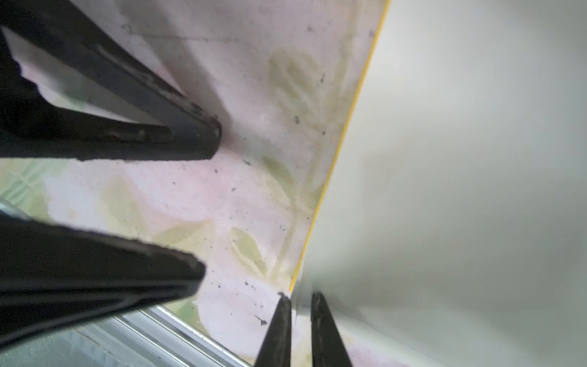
Query: The surface at [301, 332] is how far from the camera (centimetres)? Round it.
Result: The camera sees the surface at [301, 332] at a depth of 13 centimeters.
Query: What's the z-distance of the surface at [271, 90] from the camera (centimetres)? Round it.
Result: The surface at [271, 90] appears at a camera distance of 8 centimeters.
Query: What's the distance to the surface at [261, 30] from the camera position (centimetres)? Round it.
Result: Relative to the camera, the surface at [261, 30] sits at a depth of 7 centimeters.
Query: From where the camera sits, does the surface at [123, 321] lie nearer than the surface at [107, 235]?
Result: no
Query: I want to know how far the surface at [95, 209] is from the camera. (Unit: centimetres) Round it.
Result: The surface at [95, 209] has a depth from the camera of 13 centimeters.
